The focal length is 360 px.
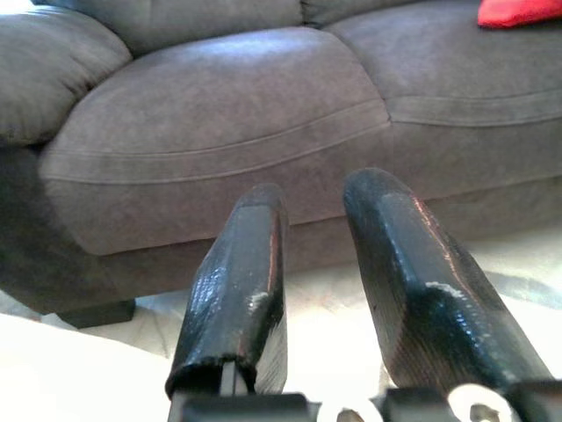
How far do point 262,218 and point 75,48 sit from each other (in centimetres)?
73.5

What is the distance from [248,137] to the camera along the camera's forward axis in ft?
1.64

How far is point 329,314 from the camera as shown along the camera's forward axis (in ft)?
2.32

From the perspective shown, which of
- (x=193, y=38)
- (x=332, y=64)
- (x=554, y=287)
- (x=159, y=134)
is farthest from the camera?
(x=193, y=38)

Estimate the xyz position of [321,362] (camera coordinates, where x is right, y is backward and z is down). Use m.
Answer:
(0.072, -0.624, 0.287)

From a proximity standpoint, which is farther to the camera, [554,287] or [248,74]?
[554,287]

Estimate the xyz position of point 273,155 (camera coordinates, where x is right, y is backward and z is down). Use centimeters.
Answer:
(-1.2, -50.8, -6.9)

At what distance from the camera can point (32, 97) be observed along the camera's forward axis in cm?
46.8

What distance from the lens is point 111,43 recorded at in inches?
31.79

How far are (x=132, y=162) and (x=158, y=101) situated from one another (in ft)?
0.34

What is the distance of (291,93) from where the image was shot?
0.51 meters

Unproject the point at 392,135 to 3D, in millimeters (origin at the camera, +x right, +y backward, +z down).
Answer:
(164, -516, -99)

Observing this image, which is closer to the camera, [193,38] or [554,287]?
[554,287]

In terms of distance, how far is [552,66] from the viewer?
20.48 inches

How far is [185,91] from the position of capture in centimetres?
52.8

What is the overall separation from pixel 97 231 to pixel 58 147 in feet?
0.44

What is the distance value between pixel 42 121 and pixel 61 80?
0.10 meters

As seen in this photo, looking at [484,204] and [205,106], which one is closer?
[205,106]

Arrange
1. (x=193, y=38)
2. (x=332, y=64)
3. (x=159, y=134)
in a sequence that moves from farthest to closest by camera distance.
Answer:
(x=193, y=38) → (x=332, y=64) → (x=159, y=134)

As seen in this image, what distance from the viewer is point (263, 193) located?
0.08 meters

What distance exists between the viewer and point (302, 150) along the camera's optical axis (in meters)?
0.51

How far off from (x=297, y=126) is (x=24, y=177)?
392 mm

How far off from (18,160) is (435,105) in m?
0.59
